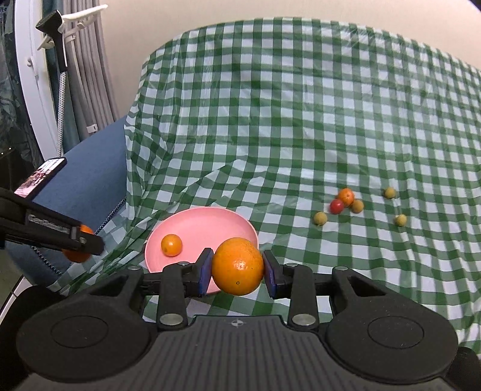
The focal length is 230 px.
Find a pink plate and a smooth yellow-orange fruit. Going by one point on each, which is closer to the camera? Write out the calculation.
Pink plate: pixel (203, 227), depth ≈ 43.3 cm
Smooth yellow-orange fruit: pixel (237, 263), depth ≈ 12.1 cm
Comparison: 12.1 < 43.3
Closer: smooth yellow-orange fruit
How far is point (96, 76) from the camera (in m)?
0.768
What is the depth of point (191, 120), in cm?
62.7
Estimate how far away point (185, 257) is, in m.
0.380
